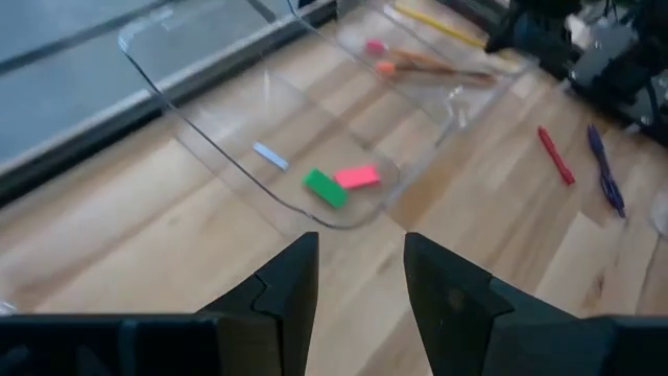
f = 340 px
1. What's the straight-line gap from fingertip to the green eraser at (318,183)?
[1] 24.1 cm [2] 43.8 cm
1
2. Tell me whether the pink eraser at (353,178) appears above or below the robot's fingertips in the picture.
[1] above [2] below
1
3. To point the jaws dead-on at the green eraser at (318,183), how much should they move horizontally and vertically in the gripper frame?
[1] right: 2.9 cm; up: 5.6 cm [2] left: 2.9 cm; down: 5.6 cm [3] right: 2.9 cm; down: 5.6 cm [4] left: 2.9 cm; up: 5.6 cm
2
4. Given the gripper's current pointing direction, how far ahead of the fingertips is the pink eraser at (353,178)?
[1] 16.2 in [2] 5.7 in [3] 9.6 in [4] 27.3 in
3
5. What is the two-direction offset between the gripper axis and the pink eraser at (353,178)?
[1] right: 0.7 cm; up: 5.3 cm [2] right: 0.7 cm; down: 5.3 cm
2
